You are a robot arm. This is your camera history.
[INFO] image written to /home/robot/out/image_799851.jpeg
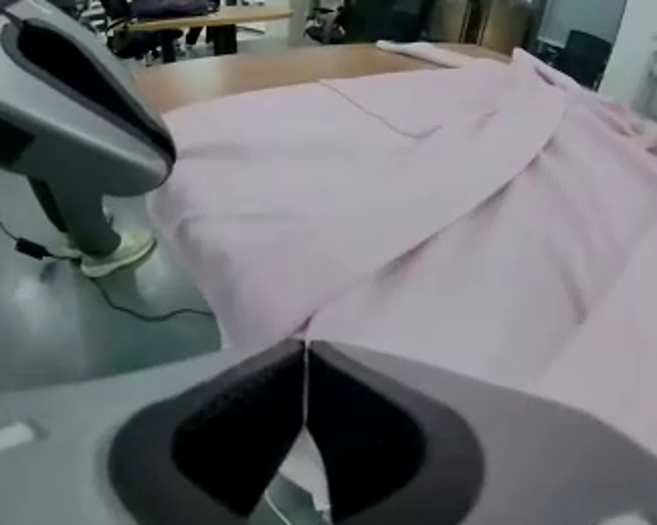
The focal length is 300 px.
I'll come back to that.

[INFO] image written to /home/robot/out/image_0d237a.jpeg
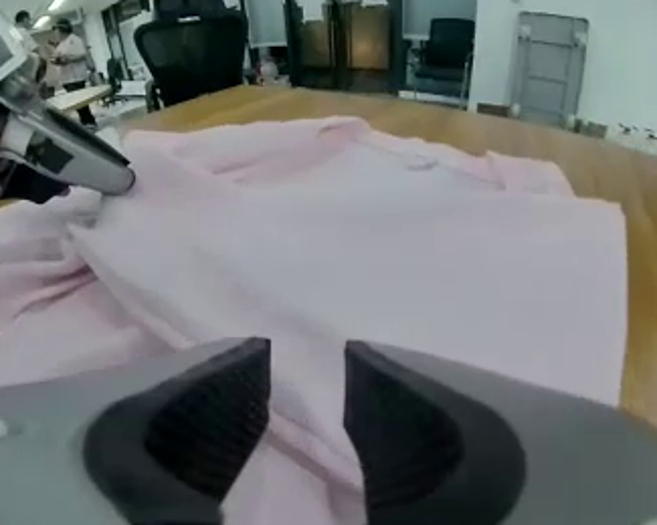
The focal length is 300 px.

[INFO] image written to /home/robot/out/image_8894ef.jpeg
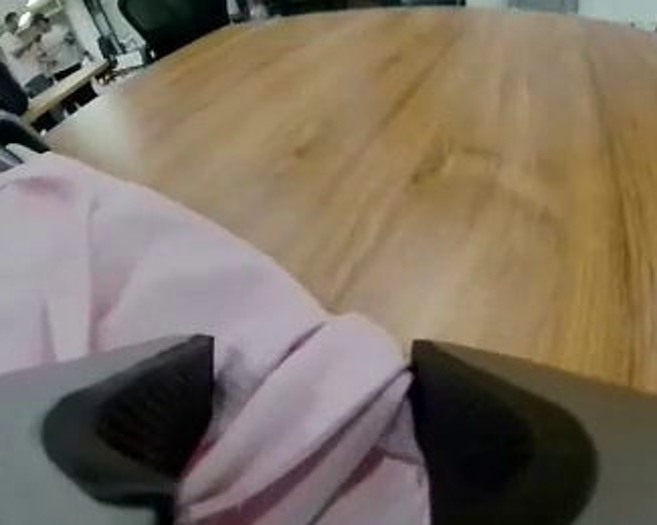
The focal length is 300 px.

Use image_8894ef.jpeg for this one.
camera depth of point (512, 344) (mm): 121
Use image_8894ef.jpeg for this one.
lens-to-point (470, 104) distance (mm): 223
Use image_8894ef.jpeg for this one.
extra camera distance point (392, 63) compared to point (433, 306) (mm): 159
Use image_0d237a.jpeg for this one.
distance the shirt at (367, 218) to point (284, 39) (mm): 4719
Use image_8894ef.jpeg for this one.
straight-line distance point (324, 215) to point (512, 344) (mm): 119
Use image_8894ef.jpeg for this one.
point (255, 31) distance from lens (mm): 550
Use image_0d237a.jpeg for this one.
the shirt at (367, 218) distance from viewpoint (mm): 243
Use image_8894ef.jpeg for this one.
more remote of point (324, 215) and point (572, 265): point (324, 215)
